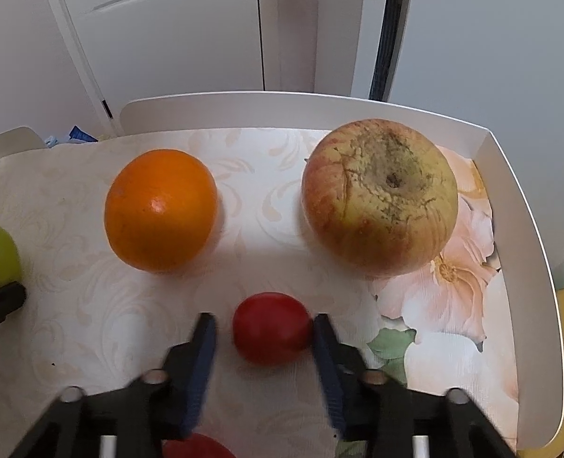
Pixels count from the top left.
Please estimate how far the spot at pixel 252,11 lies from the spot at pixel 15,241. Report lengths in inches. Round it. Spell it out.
Thirty-eight inches
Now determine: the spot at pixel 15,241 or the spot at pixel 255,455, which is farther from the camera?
The spot at pixel 15,241
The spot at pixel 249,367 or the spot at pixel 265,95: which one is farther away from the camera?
The spot at pixel 265,95
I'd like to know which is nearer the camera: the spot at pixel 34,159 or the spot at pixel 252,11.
The spot at pixel 34,159
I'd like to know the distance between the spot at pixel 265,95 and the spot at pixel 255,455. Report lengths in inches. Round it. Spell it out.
Eight inches
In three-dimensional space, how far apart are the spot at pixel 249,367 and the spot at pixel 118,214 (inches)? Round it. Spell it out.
Three inches
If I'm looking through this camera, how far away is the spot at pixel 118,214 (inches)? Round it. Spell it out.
Four inches
